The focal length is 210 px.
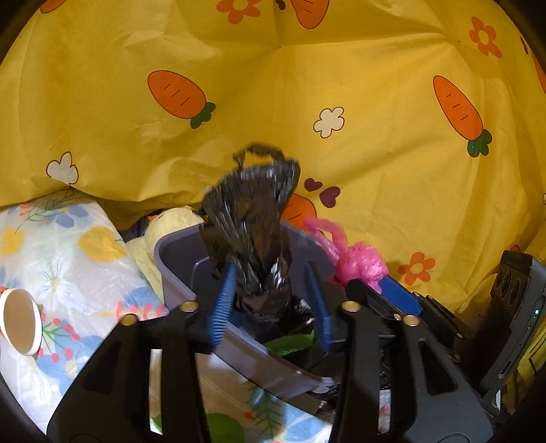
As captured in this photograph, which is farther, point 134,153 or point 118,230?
point 118,230

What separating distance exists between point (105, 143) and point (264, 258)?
1.093 feet

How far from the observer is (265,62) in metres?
0.364

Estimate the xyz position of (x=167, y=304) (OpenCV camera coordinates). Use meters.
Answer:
(-0.119, 0.101, 0.203)

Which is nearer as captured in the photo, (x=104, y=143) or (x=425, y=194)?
(x=104, y=143)

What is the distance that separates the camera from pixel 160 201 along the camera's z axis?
413 millimetres

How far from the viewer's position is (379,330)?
62mm

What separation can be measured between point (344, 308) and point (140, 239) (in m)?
0.399

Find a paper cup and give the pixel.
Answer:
(20, 320)

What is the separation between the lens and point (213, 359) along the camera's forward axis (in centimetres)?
17.4

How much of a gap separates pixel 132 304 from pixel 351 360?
23.4 centimetres

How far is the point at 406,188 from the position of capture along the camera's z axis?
0.327m

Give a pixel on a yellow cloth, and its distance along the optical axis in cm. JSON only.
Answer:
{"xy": [341, 85], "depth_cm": 32.3}

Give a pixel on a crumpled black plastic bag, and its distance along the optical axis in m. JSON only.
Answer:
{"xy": [253, 218], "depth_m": 0.133}

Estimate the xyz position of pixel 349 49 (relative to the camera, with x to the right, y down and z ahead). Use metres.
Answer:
(0.154, -0.328, 0.285)

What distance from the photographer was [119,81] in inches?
8.67

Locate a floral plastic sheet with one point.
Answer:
(68,266)

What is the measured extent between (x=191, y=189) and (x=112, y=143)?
22.7 centimetres

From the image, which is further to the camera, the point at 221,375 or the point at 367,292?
the point at 221,375

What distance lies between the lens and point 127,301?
0.601 ft

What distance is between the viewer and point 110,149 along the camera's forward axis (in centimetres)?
26.5

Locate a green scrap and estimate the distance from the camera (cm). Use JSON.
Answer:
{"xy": [293, 342], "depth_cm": 19.3}
